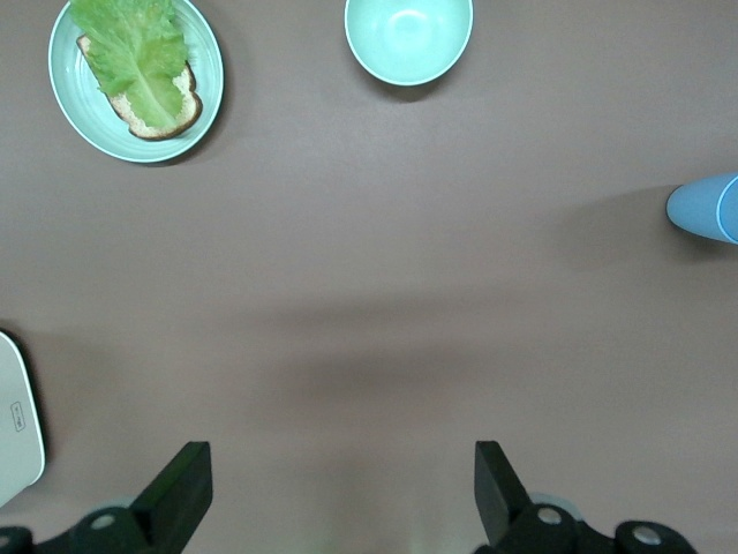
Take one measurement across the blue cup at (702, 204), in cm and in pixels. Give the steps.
Real size ≈ 6.2 cm
Endpoints: (702, 180), (702, 236)
Size in pixels = 236 − 180 = 56 px
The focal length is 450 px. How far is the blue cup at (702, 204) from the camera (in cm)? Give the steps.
Distance = focal length × real size / size in pixels = 450 × 6.2 / 56 = 49.8 cm
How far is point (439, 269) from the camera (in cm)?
57.1
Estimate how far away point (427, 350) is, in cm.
59.0
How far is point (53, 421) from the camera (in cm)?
61.7
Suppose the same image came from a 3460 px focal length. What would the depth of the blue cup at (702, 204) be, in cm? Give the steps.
Distance = focal length × real size / size in pixels = 3460 × 6.2 / 56 = 383.1 cm
